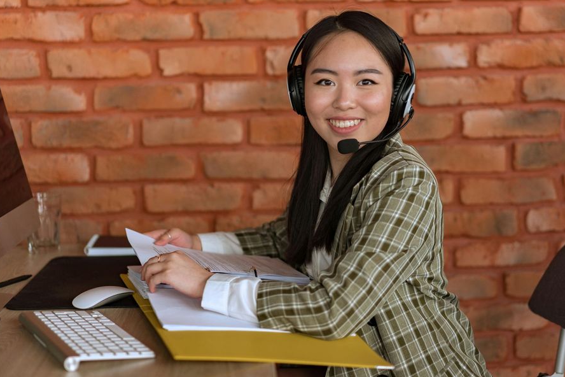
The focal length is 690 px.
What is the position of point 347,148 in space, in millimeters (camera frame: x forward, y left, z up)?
(1285, -122, 74)

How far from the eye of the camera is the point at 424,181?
1.18m

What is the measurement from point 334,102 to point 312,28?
16cm

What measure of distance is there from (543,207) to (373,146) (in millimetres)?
780

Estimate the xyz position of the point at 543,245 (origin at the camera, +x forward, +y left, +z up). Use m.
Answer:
(1.90, -0.72, -0.16)

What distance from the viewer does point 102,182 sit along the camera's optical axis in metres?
1.86

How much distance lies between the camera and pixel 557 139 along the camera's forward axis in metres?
1.86

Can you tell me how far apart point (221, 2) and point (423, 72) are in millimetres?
563

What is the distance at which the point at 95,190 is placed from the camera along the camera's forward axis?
1.86 meters

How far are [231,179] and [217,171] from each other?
1.7 inches

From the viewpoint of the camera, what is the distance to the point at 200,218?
1878 millimetres

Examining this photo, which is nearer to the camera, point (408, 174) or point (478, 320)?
point (408, 174)

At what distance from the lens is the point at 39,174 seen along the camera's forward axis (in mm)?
1848

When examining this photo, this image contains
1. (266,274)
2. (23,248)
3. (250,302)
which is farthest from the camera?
(23,248)

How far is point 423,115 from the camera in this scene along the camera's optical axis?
6.04 ft

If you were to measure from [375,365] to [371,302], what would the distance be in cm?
15

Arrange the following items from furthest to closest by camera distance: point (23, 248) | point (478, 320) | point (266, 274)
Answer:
point (478, 320)
point (23, 248)
point (266, 274)

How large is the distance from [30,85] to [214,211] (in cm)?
59

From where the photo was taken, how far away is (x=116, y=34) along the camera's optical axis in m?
1.79

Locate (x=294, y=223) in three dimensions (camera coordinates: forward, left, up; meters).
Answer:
(1.46, -0.03, -0.07)

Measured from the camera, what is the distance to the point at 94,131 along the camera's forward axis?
1.83 metres
